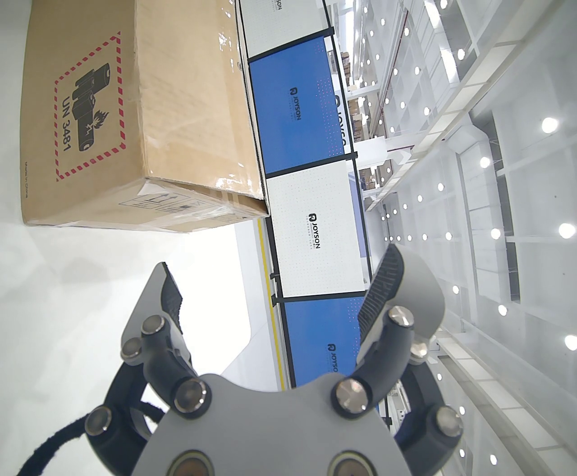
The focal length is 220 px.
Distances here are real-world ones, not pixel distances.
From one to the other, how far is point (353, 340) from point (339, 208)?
4.655ft

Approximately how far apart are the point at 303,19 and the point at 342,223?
2479mm

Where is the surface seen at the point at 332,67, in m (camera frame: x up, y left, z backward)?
(1.961, -0.615, -2.325)

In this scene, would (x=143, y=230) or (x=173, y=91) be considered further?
(x=143, y=230)

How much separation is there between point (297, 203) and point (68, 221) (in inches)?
93.03

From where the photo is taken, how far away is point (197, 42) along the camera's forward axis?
18.8 centimetres

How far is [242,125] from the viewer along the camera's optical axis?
0.734 ft

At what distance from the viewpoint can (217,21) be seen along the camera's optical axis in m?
0.215

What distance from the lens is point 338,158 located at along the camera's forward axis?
2342mm

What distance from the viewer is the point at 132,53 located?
136 mm

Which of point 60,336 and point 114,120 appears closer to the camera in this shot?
point 114,120

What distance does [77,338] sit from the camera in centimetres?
22.0

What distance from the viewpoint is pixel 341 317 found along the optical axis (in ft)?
7.719

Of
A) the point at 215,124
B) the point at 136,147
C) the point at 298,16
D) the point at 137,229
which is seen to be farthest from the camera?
the point at 298,16

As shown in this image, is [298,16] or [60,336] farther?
[298,16]

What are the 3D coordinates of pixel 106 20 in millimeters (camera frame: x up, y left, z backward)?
(167, 129, -143)

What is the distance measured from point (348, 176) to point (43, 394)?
2487mm

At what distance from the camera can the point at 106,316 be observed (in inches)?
9.85

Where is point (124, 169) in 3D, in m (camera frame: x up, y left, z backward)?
(0.046, 0.100, -0.138)

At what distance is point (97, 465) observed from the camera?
210mm

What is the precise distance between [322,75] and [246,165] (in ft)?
9.334

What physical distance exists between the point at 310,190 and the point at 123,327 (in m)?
2.330

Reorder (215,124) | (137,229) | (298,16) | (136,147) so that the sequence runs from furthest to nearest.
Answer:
(298,16)
(137,229)
(215,124)
(136,147)
